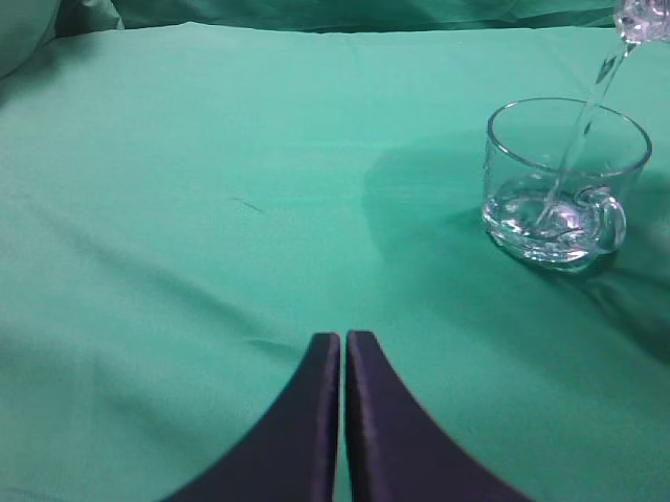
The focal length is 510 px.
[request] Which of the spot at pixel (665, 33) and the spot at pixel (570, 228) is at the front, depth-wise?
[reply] The spot at pixel (665, 33).
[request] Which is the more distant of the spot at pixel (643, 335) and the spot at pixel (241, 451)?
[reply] The spot at pixel (643, 335).
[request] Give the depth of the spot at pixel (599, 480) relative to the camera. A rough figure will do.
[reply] 211 millimeters.
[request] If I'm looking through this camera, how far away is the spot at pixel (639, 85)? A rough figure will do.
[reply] 480 millimeters.
